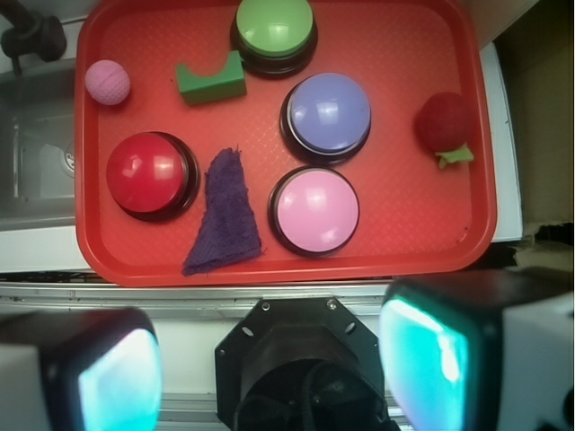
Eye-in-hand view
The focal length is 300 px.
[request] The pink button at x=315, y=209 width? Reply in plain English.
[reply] The pink button at x=315, y=209: about 7.8cm.
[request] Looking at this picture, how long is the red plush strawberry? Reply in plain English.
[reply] Around 6.4cm, longest side.
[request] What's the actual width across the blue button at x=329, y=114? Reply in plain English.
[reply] 7.3cm or so.
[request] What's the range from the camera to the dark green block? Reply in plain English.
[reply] I'd say 26.1cm.
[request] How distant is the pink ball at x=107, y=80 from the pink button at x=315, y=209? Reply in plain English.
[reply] 22.2cm
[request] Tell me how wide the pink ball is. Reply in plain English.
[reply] About 4.1cm, judging by the image.
